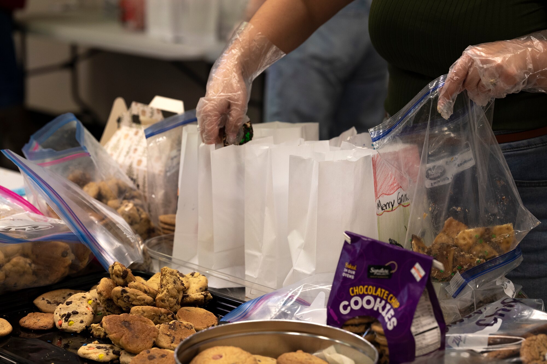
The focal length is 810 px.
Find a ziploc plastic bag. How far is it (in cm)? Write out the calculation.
Location: (453, 183)
Opposite edges: (416, 95), (494, 278)
Span in pixels = sqrt((494 - 416)^2 + (278 - 95)^2) = 199 px
Real span: about 29.9 cm
Distance = focal length * real span / span in pixels = 810 * 29.9 / 199 = 121.7 cm
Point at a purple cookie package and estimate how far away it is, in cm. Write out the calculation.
Location: (387, 296)
Opposite edges: (342, 248), (439, 348)
Span in pixels = sqrt((439 - 342)^2 + (348 - 248)^2) = 139 px
Real span: about 17.1 cm
Distance = focal length * real span / span in pixels = 810 * 17.1 / 139 = 99.6 cm
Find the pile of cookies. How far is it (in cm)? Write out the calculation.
Location: (128, 314)
Opposite edges: (0, 322), (211, 312)
Span in pixels = sqrt((211 - 0)^2 + (322 - 312)^2) = 211 px
Real span: about 30.7 cm
Distance = focal length * real span / span in pixels = 810 * 30.7 / 211 = 117.9 cm
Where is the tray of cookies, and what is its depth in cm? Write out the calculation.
Location: (276, 346)
Opposite edges: (181, 344), (377, 351)
Span in pixels = sqrt((377 - 181)^2 + (351 - 344)^2) = 196 px
Real span: about 24.2 cm
Distance = focal length * real span / span in pixels = 810 * 24.2 / 196 = 100.0 cm
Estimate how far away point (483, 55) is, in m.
1.15
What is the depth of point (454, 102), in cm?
119.3
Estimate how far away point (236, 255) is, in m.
1.43
